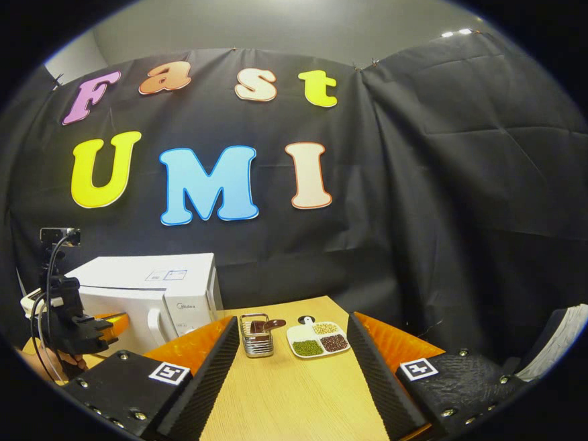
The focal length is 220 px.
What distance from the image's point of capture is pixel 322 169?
841 mm

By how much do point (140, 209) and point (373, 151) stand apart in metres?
0.971

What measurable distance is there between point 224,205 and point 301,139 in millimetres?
426

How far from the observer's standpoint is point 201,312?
13.06 inches

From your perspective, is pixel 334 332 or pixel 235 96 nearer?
pixel 334 332

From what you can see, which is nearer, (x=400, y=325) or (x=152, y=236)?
(x=152, y=236)

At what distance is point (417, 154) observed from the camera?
710 mm

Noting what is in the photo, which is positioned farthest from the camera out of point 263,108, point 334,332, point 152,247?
point 263,108

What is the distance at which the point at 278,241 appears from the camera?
78.3 centimetres

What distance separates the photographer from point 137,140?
0.586m

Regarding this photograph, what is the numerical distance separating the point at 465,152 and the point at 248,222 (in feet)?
2.691

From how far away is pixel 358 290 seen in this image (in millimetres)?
840

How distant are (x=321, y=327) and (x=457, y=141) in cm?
80.5

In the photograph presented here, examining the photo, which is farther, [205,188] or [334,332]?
[205,188]

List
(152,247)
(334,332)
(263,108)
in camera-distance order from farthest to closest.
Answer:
(263,108) → (152,247) → (334,332)

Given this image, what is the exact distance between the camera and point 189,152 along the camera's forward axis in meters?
0.671

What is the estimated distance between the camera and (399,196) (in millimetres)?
792

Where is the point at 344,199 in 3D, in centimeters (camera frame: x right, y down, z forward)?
(21.1, -10.2, 87.0)

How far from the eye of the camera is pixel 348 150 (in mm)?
875

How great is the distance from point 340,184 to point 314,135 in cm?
26.4

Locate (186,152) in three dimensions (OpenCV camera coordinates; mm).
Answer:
(-384, -280, 667)

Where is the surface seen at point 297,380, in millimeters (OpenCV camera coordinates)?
(8, 370, 323)

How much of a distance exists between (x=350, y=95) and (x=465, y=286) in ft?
3.564
